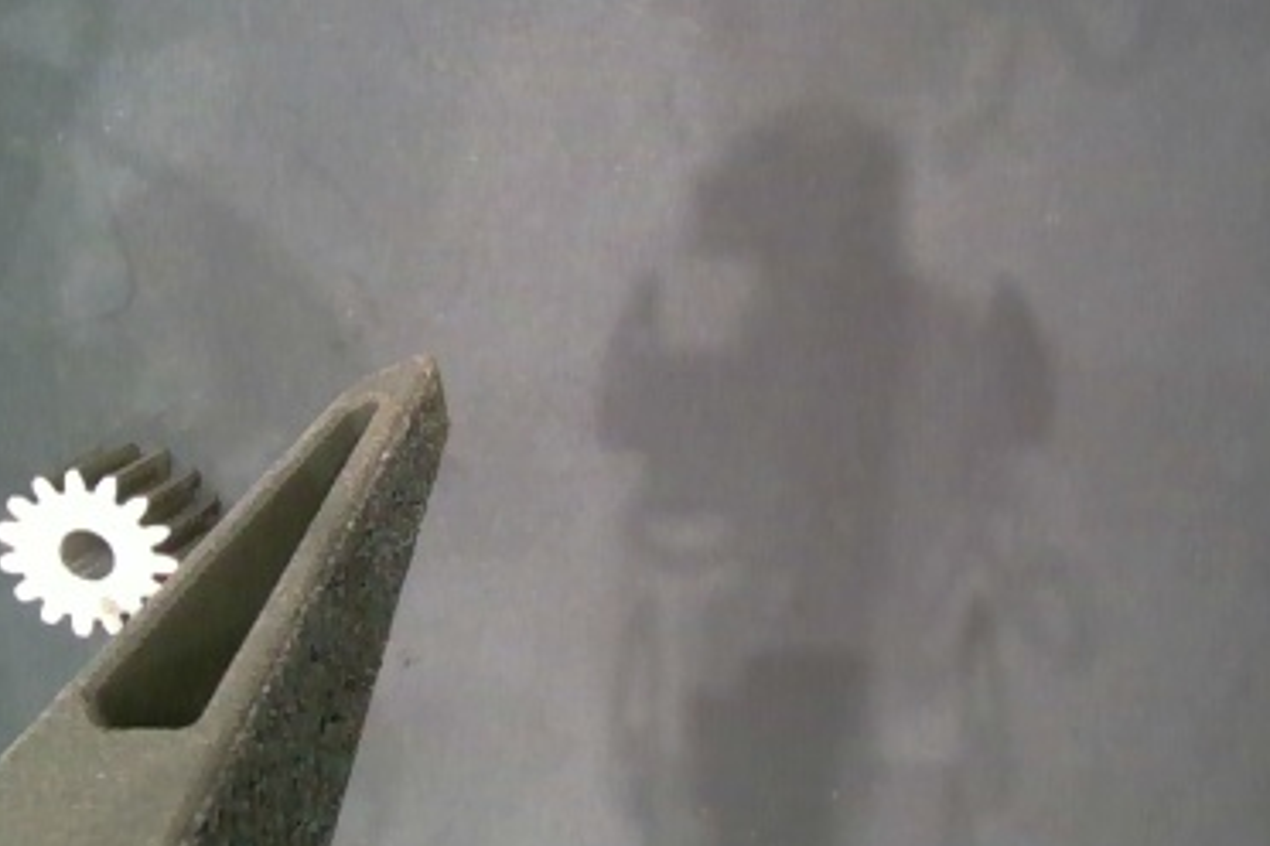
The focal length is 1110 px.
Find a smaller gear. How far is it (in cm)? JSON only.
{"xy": [110, 520], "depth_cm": 31.2}
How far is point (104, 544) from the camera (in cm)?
32.9
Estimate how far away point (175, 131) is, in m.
0.311
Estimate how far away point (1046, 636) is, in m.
0.353
